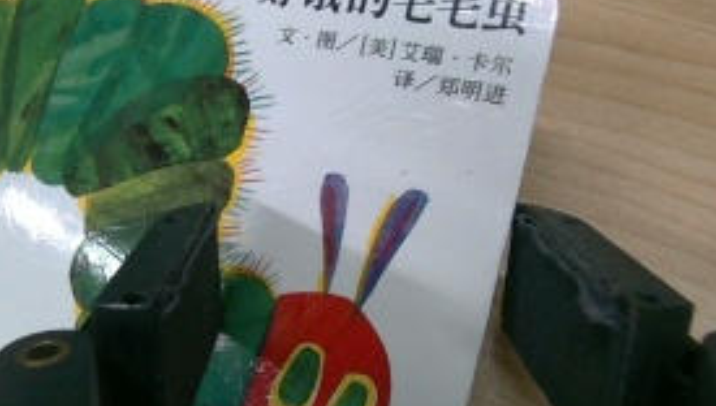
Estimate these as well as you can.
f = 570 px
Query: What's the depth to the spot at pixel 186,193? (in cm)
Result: around 9.4 centimetres
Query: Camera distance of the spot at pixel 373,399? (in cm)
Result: around 8.3 centimetres
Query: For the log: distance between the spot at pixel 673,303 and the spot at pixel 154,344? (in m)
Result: around 0.060 metres
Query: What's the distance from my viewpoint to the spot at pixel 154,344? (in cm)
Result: around 6.4 centimetres
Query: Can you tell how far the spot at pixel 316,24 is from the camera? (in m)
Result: around 0.092 metres
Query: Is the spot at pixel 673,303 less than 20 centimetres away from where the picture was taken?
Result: yep
